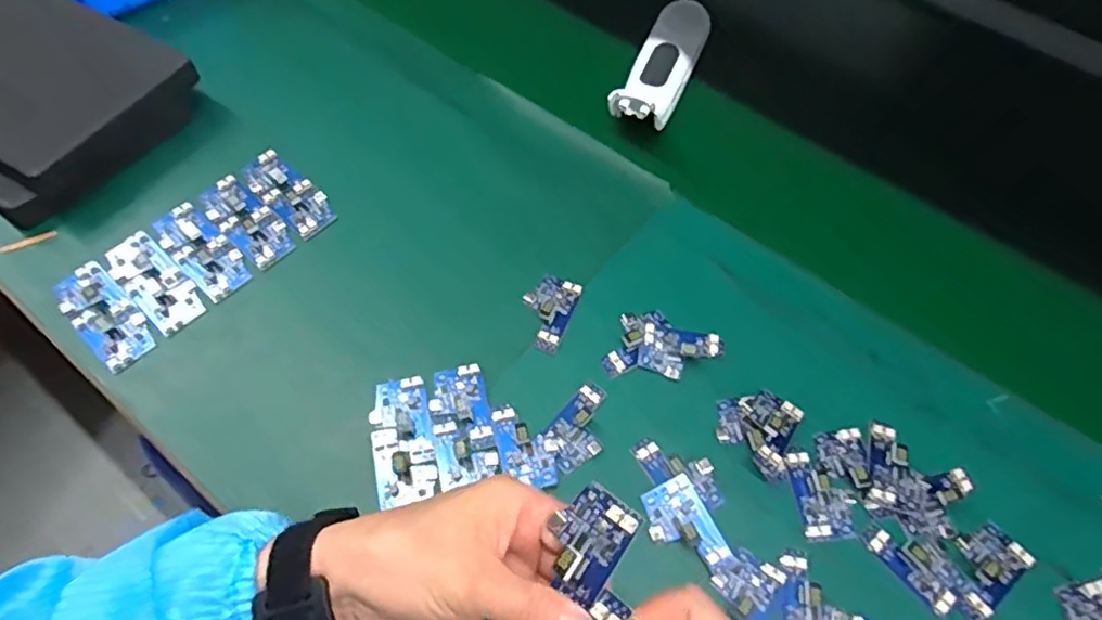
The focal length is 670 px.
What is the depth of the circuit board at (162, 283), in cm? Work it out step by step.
Edge pixels: (121, 242), (192, 322)
Real size ≈ 7.6 cm
Apparent size = sqrt((192 - 121)^2 + (322 - 242)^2) = 107 px
Distance = focal length * real size / apparent size = 670 * 7.6 / 107 = 47.6 cm
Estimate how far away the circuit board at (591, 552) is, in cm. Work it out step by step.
Edge pixels: (609, 491), (591, 617)
Real size ≈ 5.5 cm
Apparent size = sqrt((609 - 591)^2 + (617 - 491)^2) = 127 px
Distance = focal length * real size / apparent size = 670 * 5.5 / 127 = 29.0 cm
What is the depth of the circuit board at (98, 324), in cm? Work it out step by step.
Edge pixels: (68, 276), (139, 359)
Real size ≈ 7.6 cm
Apparent size = sqrt((139 - 68)^2 + (359 - 276)^2) = 109 px
Distance = focal length * real size / apparent size = 670 * 7.6 / 109 = 46.7 cm
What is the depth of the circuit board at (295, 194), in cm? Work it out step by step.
Edge pixels: (253, 160), (326, 227)
Real size ≈ 7.8 cm
Apparent size = sqrt((326 - 253)^2 + (227 - 160)^2) = 99 px
Distance = focal length * real size / apparent size = 670 * 7.8 / 99 = 52.8 cm
